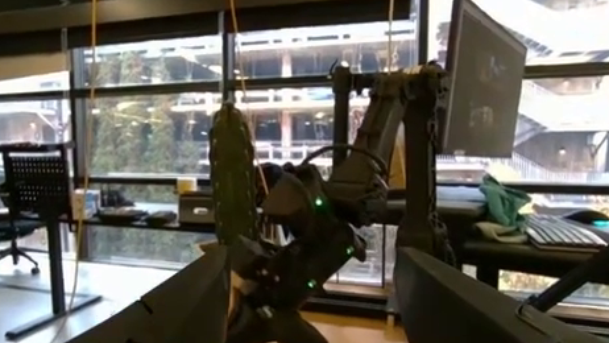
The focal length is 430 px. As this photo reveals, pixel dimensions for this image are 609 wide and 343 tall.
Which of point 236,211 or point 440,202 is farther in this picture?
point 440,202

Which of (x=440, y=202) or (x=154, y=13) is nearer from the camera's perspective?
(x=440, y=202)

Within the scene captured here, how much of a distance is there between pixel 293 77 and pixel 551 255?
238.7 cm

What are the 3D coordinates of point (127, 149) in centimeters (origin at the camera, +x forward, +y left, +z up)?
(345.5, 147.0, 18.0)

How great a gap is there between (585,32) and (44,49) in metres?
3.95

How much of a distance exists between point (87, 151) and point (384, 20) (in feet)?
8.37

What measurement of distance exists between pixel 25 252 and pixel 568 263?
13.069 ft

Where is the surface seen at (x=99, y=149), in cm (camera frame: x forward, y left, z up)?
(351.7, 174.0, 18.5)

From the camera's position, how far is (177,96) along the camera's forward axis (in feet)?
10.92

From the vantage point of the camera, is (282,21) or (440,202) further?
(282,21)

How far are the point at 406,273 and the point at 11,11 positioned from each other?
4500 millimetres

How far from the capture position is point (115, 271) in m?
3.50

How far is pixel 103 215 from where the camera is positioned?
217.6cm

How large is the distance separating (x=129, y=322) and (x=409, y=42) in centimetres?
284.8

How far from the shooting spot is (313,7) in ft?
9.68

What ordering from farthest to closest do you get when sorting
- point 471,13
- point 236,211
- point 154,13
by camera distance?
1. point 154,13
2. point 471,13
3. point 236,211

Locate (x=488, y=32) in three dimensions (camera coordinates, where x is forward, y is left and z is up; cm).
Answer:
(106.3, -43.3, 32.8)

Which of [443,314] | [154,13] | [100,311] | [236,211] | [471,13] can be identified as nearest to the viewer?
[443,314]

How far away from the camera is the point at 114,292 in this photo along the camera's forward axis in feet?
10.30

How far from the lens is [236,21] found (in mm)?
2997

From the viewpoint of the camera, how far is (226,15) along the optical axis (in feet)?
10.28

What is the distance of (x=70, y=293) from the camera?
3021 mm

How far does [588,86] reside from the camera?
2648 millimetres
